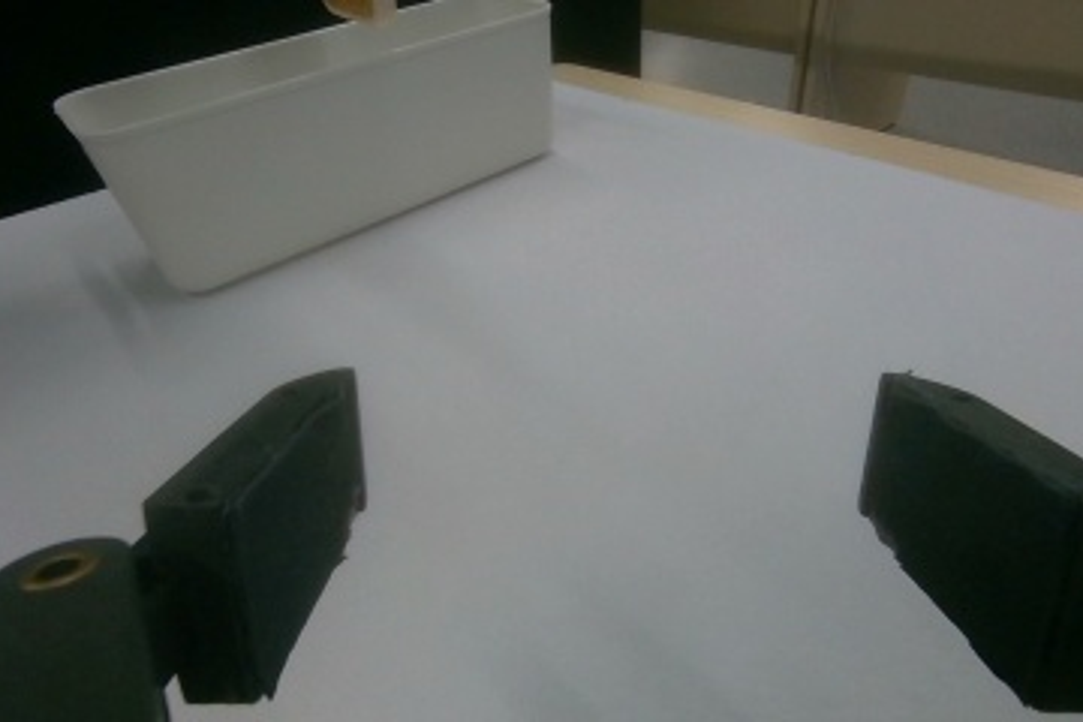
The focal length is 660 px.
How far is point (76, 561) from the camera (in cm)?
6.1
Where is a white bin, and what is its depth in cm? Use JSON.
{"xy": [263, 145], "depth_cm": 33.5}
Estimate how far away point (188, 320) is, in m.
0.339
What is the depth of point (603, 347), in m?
0.292
